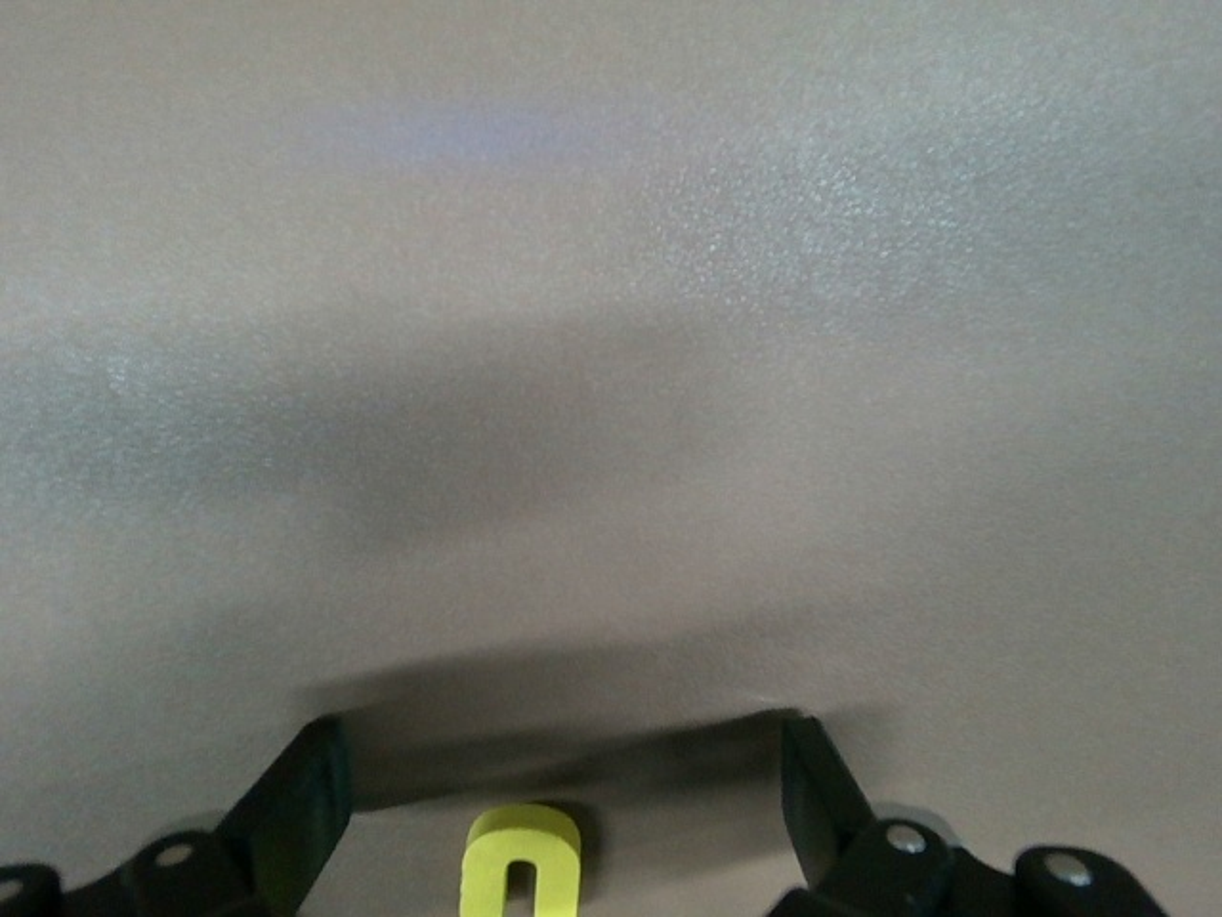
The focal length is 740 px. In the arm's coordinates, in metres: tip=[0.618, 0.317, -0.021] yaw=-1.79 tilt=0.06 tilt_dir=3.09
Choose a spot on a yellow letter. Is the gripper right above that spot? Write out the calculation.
Yellow letter: at (520, 864)
Going straight down, the gripper lands at: (566, 730)
Offset right in the picture: about -0.010 m
Offset up in the picture: about -0.020 m
Picture right, in the arm's axes = (cos(yaw), sin(yaw)) = (cos(-1.79), sin(-1.79)) = (-0.217, -0.976)
Picture up, in the arm's axes = (-sin(yaw), cos(yaw)) = (0.976, -0.217)
Move = offset right * picture right + offset up * picture up = -0.010 * (-0.217, -0.976) + (-0.020) * (0.976, -0.217) = (-0.017, 0.014) m
Target = tip + move = (0.618, 0.317) + (-0.017, 0.014) = (0.601, 0.331) m
Distance to move = sqrt((-0.017)^2 + 0.014^2) = 0.022 m
Lined up (within 0.02 m)? 0.022 >= 0.02, so no
